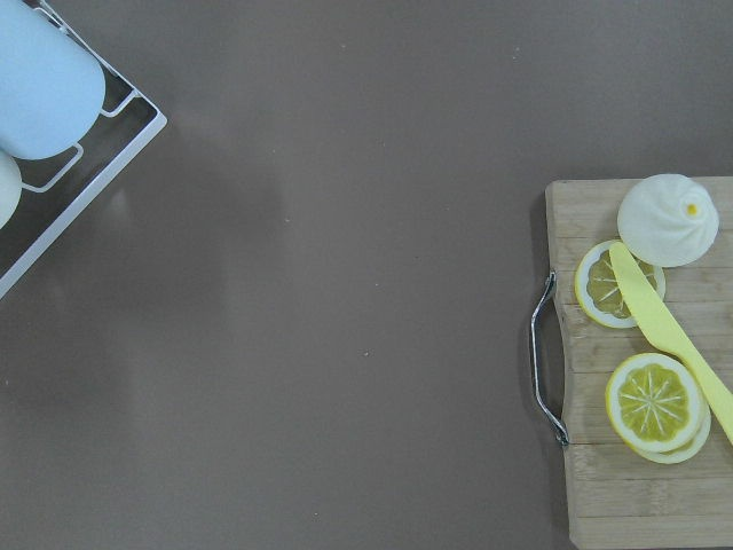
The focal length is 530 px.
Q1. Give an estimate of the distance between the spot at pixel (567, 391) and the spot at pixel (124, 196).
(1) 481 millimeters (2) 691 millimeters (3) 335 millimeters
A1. (3)

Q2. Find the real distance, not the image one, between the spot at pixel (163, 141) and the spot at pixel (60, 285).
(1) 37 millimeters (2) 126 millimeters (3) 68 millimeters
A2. (2)

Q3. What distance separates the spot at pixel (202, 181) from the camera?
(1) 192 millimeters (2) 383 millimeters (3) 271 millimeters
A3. (2)

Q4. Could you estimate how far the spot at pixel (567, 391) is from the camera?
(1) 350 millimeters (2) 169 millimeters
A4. (1)

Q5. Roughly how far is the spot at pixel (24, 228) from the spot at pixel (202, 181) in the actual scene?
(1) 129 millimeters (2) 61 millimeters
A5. (1)

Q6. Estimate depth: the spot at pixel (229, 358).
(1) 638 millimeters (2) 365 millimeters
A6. (2)

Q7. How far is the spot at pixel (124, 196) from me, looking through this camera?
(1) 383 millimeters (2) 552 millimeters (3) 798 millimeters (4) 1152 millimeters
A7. (1)

